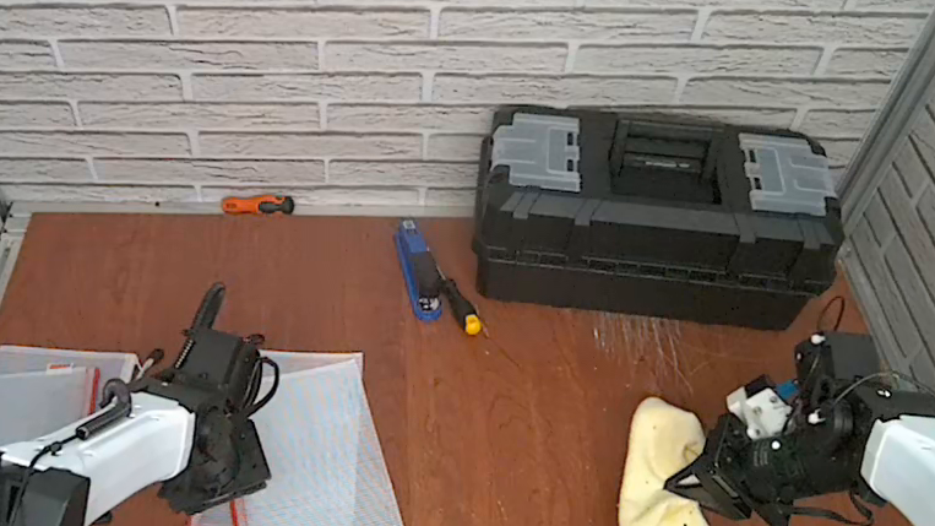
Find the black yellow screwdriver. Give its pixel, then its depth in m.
(469, 321), 1.087 m
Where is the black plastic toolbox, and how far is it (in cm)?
(702, 228), 98.7 cm
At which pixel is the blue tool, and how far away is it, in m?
(425, 287), 1.091 m
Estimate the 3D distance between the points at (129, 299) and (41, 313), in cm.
11.2
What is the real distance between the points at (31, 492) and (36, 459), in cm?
4.1
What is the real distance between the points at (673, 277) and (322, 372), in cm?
42.4
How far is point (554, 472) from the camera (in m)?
0.985
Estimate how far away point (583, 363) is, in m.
1.079
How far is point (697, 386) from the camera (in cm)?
106.1
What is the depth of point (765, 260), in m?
0.996
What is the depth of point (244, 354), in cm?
81.2
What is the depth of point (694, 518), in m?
0.830
